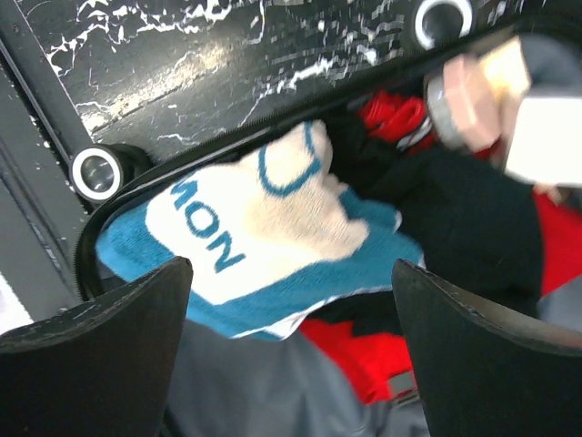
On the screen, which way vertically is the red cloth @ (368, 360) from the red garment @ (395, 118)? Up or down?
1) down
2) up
1)

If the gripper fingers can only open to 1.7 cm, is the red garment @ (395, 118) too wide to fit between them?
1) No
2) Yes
2)

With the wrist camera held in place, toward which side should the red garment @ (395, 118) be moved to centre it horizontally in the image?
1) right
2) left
2)

